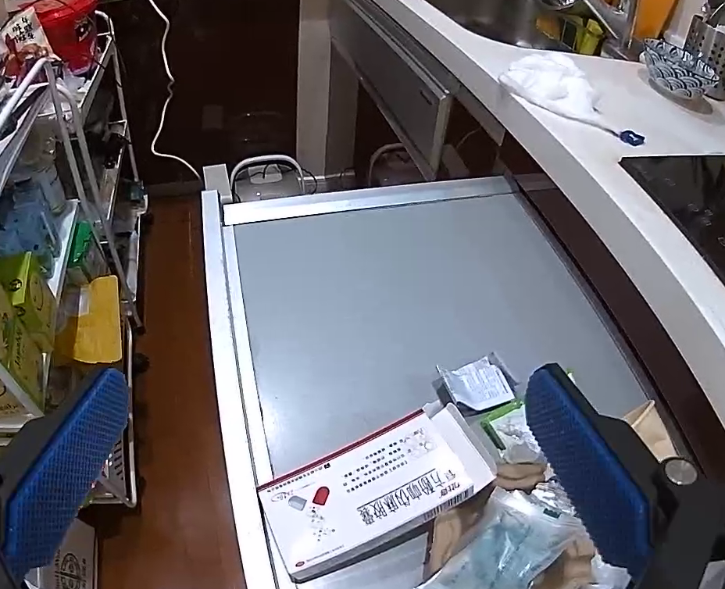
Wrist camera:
**Determine whether the white medicine box seen at (376, 491) is located at a distance greater than 40 cm from the camera.**
Nope.

**Determine whether the grey metal table seen at (376, 294) is located at a distance greater than 90 cm from the camera.**
Nope.

**Determine whether the torn white sachet seen at (476, 384) is located at a distance greater than 60 cm from the camera.**
Nope.

